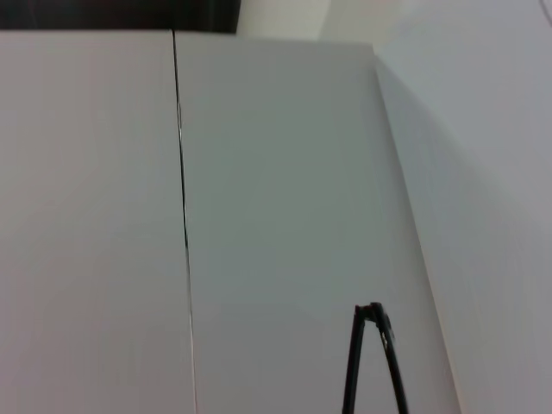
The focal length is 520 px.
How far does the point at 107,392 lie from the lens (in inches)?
28.72

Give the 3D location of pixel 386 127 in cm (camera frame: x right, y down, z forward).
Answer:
(20.7, -16.0, 102.9)

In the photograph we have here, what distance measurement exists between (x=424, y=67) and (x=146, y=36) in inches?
20.52

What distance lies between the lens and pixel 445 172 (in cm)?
83.8

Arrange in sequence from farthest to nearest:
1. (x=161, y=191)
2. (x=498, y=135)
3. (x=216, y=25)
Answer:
(x=216, y=25)
(x=161, y=191)
(x=498, y=135)

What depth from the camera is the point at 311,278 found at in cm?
86.4

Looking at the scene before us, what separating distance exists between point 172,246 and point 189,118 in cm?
25.0

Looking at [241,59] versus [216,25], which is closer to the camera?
[241,59]

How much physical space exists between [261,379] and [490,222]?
1.306ft

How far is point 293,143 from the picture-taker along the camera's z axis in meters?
0.971

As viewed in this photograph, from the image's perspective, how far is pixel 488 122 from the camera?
0.727 m

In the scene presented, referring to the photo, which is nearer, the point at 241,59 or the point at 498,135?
the point at 498,135

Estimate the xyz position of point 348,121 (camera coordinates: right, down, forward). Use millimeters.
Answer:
(131, -170, 1018)

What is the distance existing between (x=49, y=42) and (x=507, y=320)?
88.9cm

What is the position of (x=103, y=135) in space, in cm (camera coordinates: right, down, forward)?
(-30.5, -12.4, 90.1)

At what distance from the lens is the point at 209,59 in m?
1.015

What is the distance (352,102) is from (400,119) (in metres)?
0.111

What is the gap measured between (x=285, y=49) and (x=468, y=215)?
1.690 feet

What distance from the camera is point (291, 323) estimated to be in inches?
32.43

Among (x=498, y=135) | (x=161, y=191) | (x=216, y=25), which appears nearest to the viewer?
(x=498, y=135)

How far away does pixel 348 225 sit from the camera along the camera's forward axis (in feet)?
3.018

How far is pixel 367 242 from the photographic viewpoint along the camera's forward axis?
91.3cm
